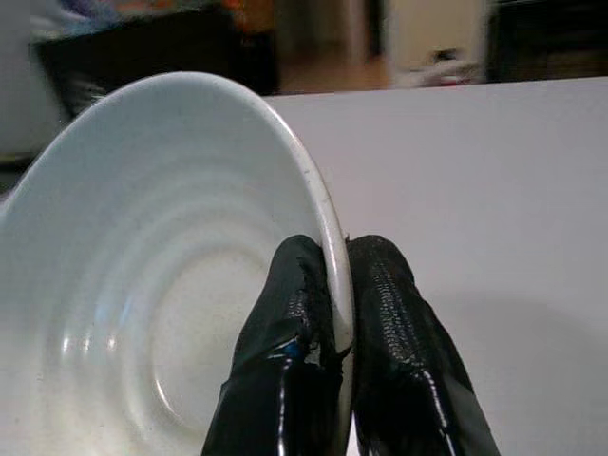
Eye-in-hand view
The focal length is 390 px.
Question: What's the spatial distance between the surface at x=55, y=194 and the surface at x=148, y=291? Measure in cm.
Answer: 5.2 cm

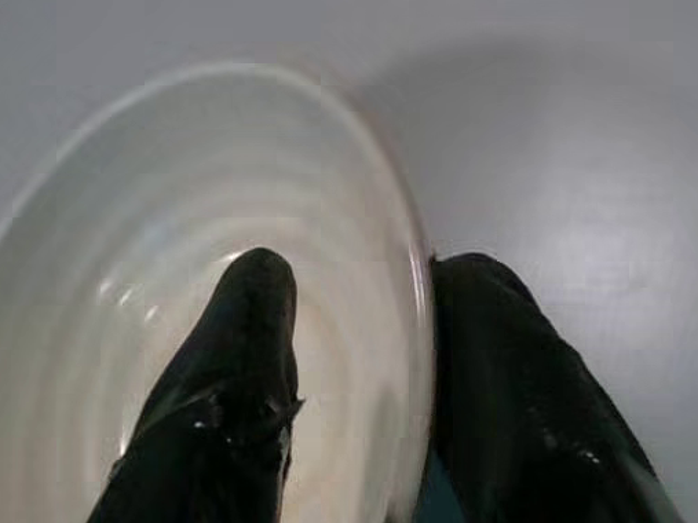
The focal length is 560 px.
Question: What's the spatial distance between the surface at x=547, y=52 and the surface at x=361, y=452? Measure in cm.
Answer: 11.9 cm

